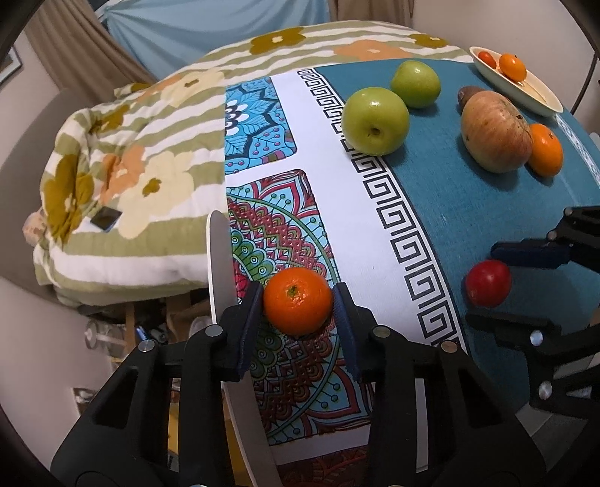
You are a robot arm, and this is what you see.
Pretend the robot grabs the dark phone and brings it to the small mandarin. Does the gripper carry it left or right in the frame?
right
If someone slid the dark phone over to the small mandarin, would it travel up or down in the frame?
down
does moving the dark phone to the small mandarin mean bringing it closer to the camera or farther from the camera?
closer
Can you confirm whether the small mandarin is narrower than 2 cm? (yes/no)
no
